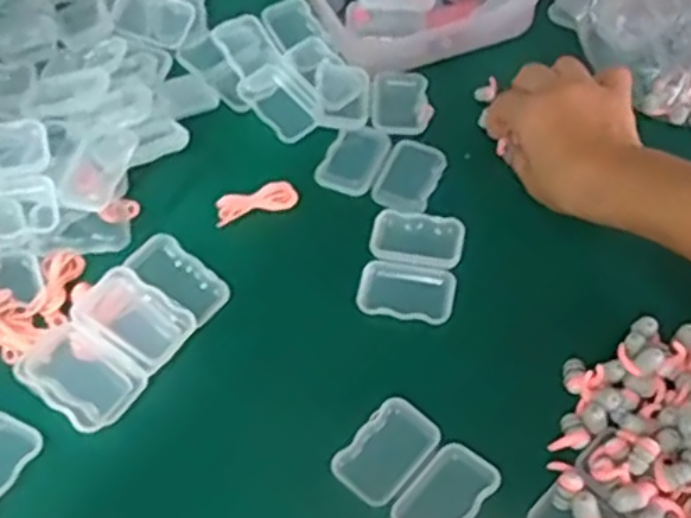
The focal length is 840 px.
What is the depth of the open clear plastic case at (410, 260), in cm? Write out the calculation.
Endpoints: (420, 213), (401, 320)
Real size ≈ 6.8 cm
Apparent size = √((420 − 401)² + (320 − 213)²) = 109 px
Depth = focal length × real size ÷ apparent size = 840 × 6.8 ÷ 109 = 52.4 cm
